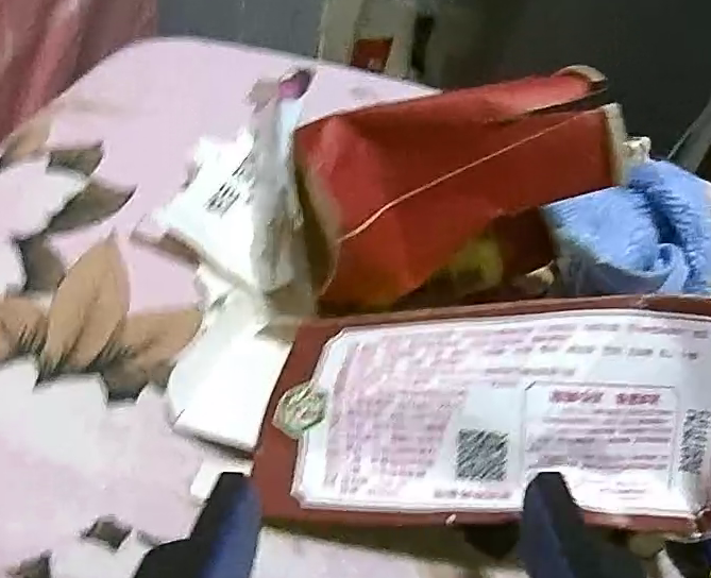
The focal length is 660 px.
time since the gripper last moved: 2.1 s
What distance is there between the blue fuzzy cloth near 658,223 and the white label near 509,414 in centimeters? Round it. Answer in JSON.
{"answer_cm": 11}
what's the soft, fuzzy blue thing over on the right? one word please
towel
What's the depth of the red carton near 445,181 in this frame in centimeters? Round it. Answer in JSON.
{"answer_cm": 14}
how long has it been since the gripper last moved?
it's been 2.1 s since the gripper last moved.
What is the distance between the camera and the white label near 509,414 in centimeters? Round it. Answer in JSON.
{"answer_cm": 14}
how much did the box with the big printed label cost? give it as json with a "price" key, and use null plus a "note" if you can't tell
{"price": null, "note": "can't tell the price from the photo"}
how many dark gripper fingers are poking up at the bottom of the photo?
two of them
